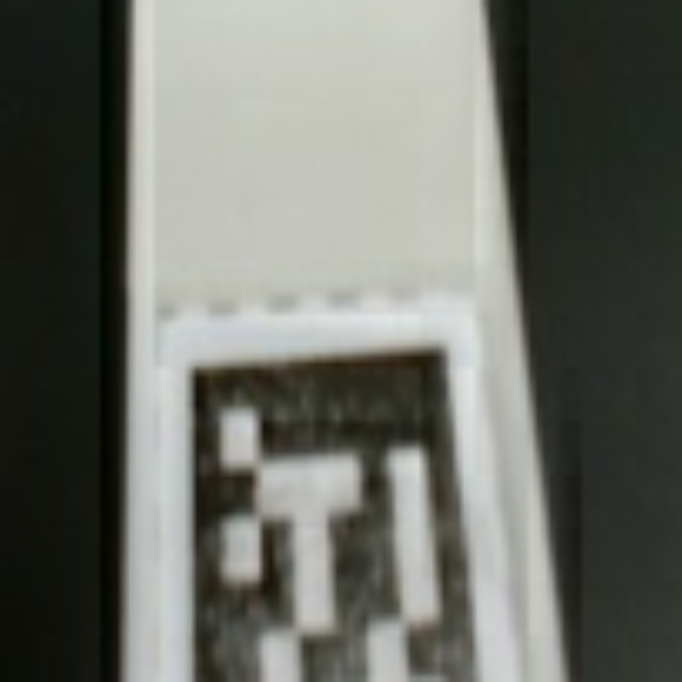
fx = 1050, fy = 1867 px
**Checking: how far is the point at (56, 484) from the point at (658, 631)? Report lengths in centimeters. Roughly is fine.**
roughly 10 cm

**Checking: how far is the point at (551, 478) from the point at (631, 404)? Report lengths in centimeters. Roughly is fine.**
roughly 2 cm

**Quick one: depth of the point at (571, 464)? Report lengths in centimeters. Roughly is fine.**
roughly 19 cm

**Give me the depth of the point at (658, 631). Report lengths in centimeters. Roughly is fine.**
roughly 18 cm

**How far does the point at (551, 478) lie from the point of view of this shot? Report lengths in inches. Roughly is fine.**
roughly 7 in

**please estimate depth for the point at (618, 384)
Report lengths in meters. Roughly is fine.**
roughly 0.20 m

